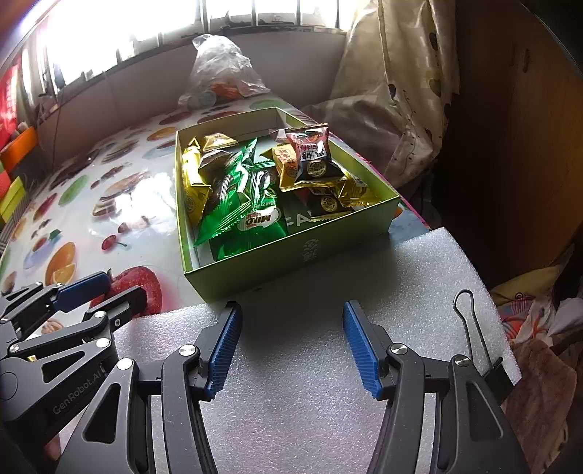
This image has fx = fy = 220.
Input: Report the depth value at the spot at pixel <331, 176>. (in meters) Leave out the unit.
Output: 0.158
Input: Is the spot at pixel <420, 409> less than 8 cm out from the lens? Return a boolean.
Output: true
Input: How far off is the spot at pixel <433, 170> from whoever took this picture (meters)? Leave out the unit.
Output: 0.591
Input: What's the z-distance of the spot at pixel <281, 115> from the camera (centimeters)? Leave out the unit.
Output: 27.4
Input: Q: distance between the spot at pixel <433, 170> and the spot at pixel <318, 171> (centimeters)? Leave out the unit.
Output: 65.0
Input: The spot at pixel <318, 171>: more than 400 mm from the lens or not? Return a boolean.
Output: false
